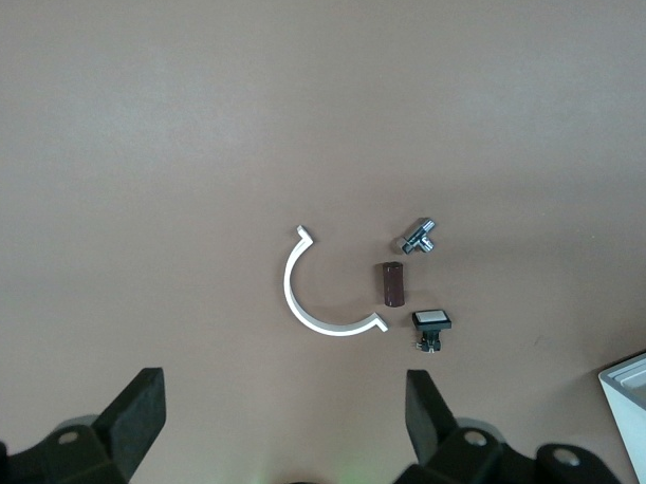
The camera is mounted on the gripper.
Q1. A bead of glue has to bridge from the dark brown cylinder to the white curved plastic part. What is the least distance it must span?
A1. approximately 20 mm

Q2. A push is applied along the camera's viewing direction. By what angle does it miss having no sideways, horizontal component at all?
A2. approximately 13°

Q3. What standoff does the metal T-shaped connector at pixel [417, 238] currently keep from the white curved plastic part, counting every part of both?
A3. approximately 94 mm

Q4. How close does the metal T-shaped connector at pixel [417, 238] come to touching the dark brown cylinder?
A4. approximately 16 mm

